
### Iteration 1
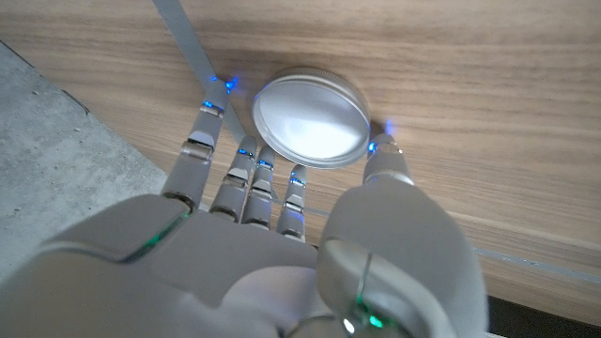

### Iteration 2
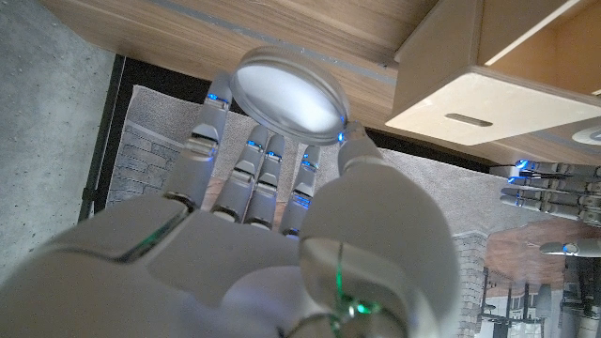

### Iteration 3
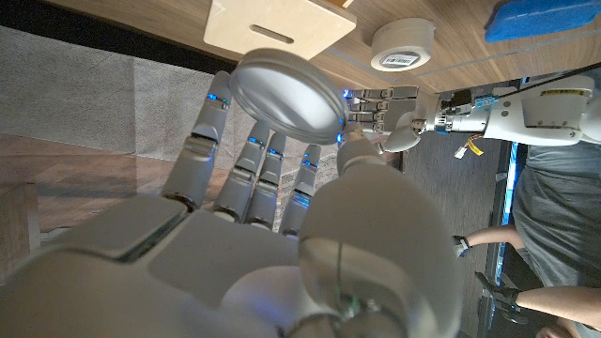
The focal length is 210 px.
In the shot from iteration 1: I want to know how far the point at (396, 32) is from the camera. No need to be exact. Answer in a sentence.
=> It's 9 cm away.
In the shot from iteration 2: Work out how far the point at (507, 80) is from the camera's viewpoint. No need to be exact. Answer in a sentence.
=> The depth is 19 cm.
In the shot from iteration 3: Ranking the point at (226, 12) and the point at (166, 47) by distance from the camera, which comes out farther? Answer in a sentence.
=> I think the point at (166, 47).
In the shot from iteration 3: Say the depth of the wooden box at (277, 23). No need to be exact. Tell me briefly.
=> 24 cm.
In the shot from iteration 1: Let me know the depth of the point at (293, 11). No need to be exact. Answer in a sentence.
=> Its depth is about 9 cm.
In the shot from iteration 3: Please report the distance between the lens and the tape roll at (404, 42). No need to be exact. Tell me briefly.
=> Estimated at 39 cm.
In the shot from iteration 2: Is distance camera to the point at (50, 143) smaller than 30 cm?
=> Nope
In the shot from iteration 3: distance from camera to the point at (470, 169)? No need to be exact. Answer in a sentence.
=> The camera is 167 cm from the point at (470, 169).
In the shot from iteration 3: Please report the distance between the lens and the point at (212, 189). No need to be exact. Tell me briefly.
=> Close to 56 cm.
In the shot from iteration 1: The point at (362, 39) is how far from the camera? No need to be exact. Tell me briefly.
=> Estimated at 9 cm.
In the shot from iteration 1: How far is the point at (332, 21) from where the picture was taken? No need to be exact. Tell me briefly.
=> Estimated at 9 cm.
